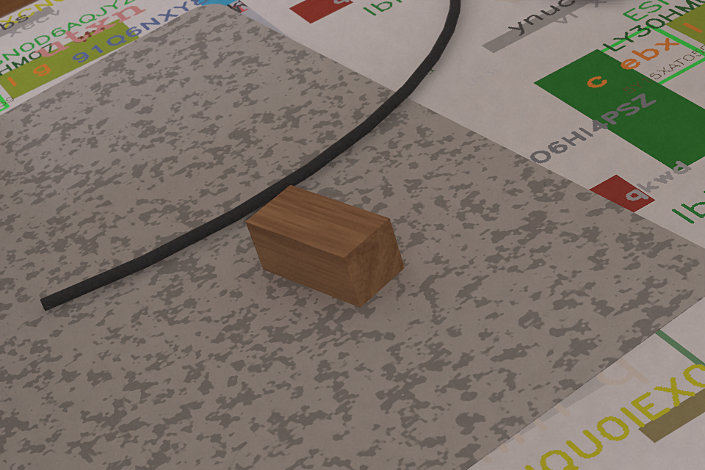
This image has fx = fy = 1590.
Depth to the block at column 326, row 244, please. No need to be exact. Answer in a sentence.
It's roughly 57 centimeters from the lens.
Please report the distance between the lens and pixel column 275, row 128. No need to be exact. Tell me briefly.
Depth: 69 centimeters.
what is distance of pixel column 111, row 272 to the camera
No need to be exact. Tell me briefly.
Approximately 63 centimeters.
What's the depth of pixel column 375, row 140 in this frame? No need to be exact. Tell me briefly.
Estimated at 66 centimeters.
